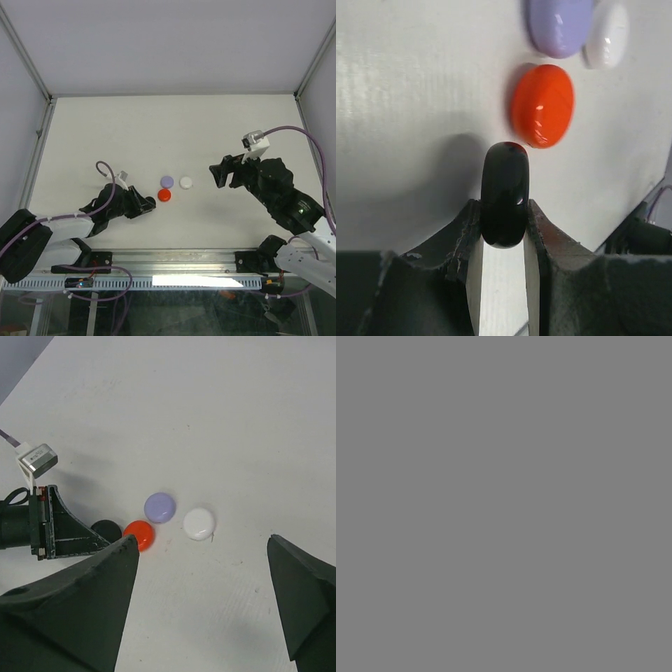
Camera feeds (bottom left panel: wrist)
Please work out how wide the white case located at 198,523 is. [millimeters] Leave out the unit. 47
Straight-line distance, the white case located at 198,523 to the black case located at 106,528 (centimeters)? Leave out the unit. 14.5
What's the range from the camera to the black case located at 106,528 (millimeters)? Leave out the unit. 426
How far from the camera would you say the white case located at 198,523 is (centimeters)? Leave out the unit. 40.3
